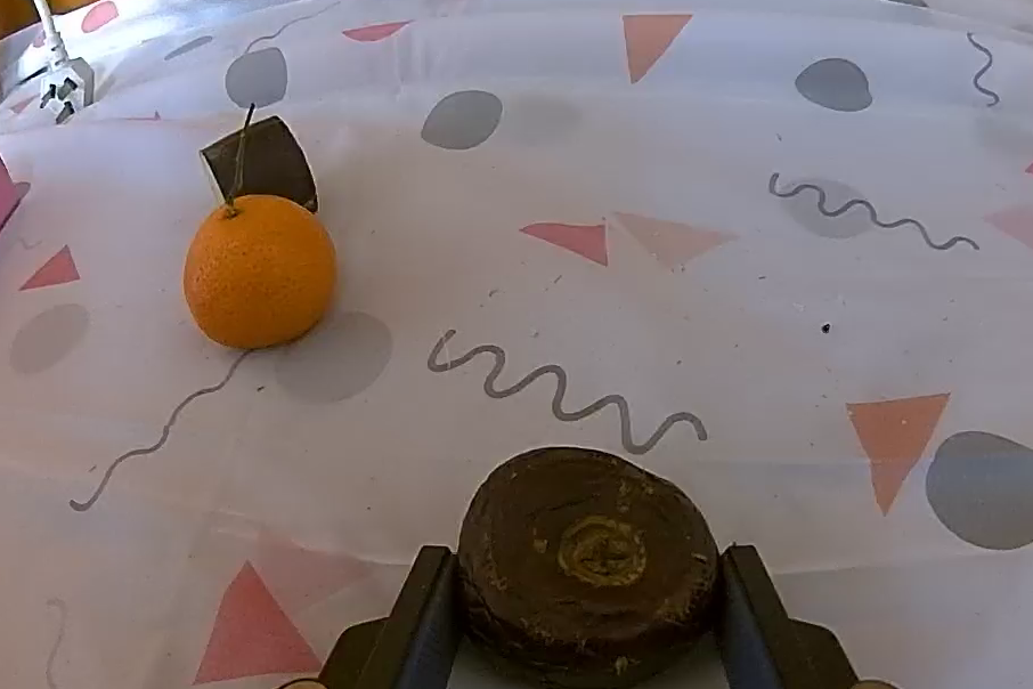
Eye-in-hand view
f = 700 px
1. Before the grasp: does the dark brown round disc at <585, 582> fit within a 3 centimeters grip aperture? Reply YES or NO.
NO.
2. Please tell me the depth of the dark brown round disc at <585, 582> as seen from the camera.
10.4 centimeters.
